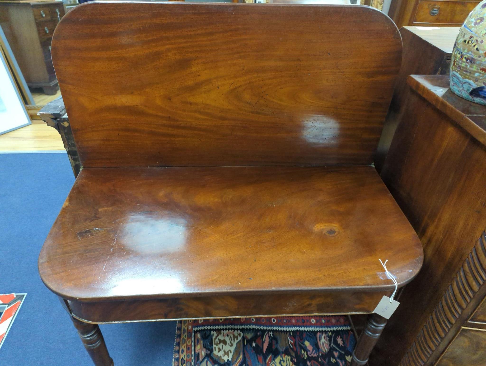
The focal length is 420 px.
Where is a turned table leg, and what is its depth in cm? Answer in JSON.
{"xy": [93, 342], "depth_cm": 108.8}
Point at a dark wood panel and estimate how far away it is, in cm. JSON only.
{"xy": [225, 233], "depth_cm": 105.8}
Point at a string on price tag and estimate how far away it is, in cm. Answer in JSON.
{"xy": [386, 301], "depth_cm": 101.8}
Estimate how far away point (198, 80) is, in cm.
115.5
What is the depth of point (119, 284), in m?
0.936
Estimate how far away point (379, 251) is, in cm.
102.3
